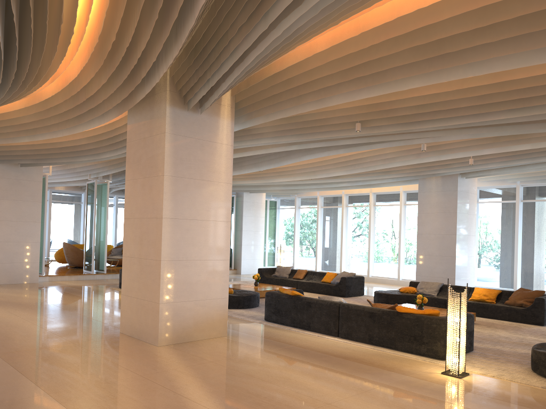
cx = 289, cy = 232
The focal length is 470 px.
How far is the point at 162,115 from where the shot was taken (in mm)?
6988

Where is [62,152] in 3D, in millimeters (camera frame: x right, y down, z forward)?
(-5875, -2064, 12224)

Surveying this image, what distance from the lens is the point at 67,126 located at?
890cm

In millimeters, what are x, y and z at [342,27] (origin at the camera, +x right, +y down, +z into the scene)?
(605, -2350, 5432)

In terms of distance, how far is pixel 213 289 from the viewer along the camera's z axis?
7.54 m

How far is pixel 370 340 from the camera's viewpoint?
7.33 metres

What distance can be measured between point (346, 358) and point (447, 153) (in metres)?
5.80

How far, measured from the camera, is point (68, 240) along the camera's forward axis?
22577 mm

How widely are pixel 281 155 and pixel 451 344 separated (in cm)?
707

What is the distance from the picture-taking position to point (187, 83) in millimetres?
6671

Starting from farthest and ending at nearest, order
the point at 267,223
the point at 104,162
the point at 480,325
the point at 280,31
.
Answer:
the point at 267,223 → the point at 104,162 → the point at 480,325 → the point at 280,31

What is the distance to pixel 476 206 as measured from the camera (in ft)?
51.1

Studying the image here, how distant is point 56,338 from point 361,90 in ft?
18.9

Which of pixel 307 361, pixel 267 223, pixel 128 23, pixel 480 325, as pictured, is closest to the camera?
pixel 128 23

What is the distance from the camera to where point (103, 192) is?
16.6 m

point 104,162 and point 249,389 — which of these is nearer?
point 249,389

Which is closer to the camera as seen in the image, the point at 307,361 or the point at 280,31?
the point at 280,31

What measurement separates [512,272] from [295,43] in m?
12.2

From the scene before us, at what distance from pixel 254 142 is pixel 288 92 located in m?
2.68

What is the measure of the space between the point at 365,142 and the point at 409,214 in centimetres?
836

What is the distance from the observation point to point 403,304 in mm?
10603

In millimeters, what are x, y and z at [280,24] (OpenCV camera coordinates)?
(-84, -1897, 4316)

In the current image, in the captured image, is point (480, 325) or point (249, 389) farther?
point (480, 325)
